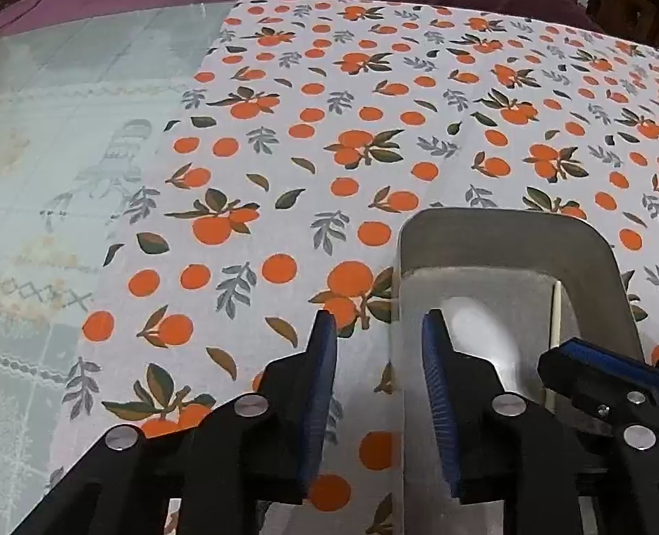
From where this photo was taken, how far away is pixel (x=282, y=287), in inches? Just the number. 10.2
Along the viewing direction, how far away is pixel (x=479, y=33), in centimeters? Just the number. 46.5
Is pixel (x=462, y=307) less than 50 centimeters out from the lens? Yep.
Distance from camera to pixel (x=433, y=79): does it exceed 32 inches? Nope.
